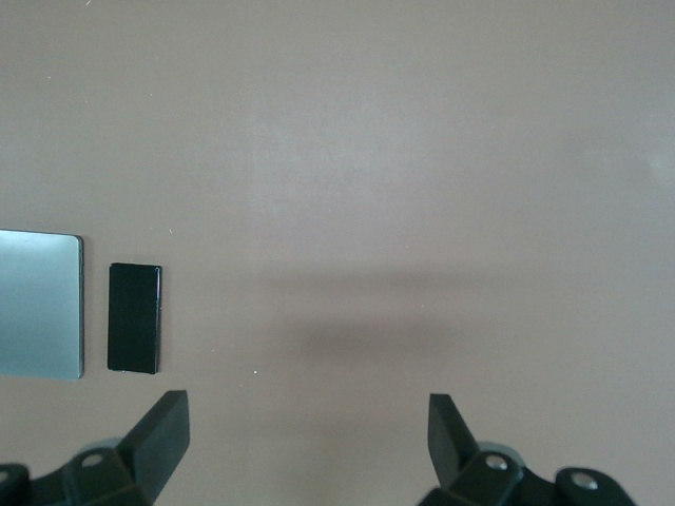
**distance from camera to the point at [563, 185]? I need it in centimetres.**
55.5 cm

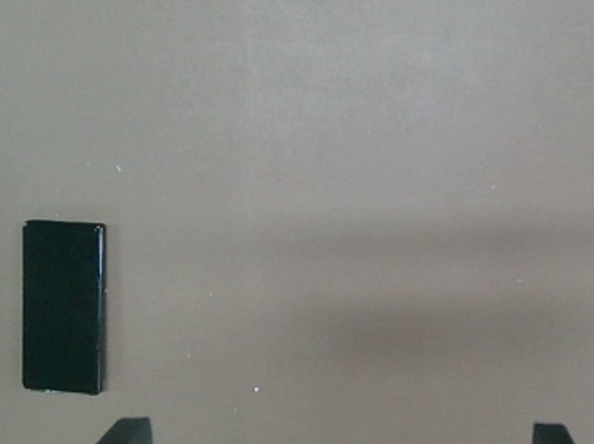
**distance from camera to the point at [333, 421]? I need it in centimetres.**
60.0 cm

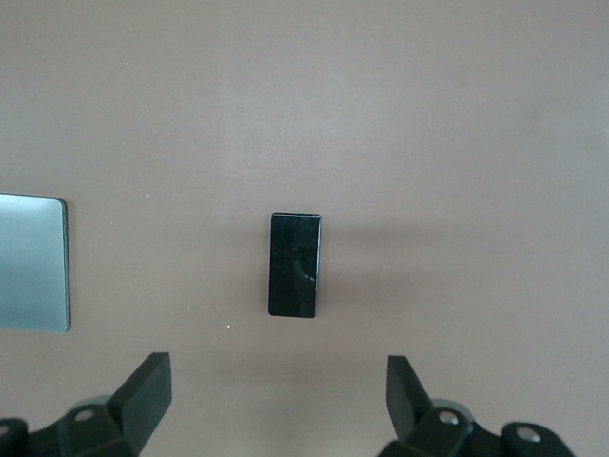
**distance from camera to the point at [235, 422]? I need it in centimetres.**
60.3 cm

